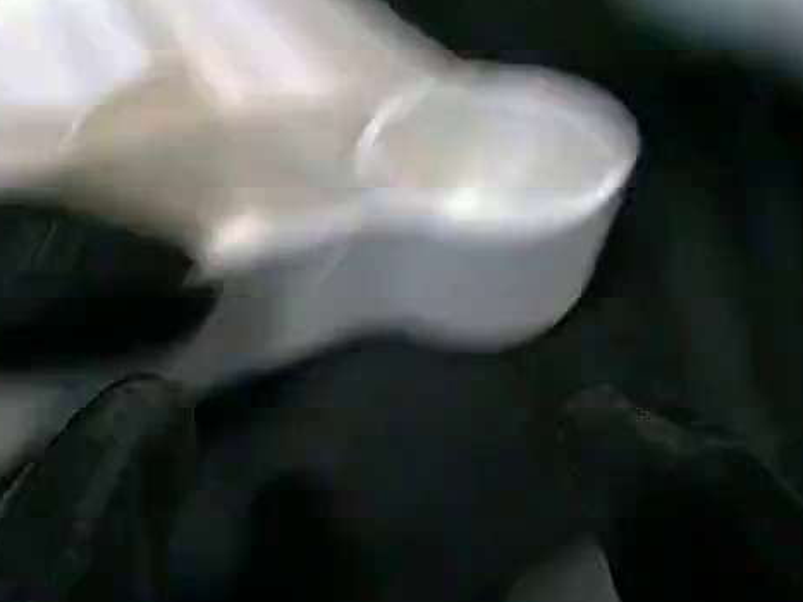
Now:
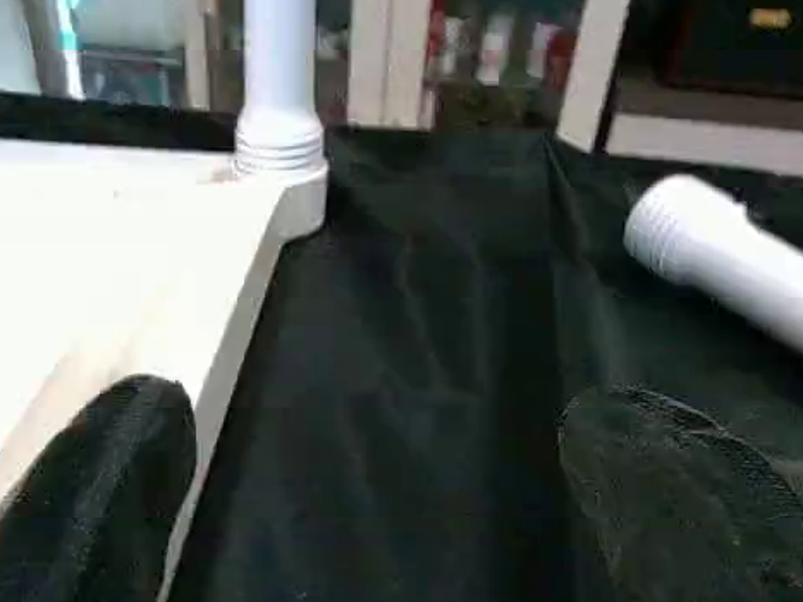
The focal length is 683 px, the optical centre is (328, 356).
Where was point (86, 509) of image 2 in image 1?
on the gripper
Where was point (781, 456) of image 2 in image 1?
out of view
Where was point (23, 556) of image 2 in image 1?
on the gripper
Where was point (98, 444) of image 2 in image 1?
on the gripper
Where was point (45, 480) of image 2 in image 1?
on the gripper
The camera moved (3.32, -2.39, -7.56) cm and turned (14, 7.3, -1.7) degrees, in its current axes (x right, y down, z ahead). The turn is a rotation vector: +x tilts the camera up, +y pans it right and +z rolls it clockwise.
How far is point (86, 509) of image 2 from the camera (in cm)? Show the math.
Match in image 1: it moves with the camera, so can't triangulate
Depth: about 6.7 cm
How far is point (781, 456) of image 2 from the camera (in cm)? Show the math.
Match in image 1: out of view, so can't triangulate
Depth: about 29.9 cm
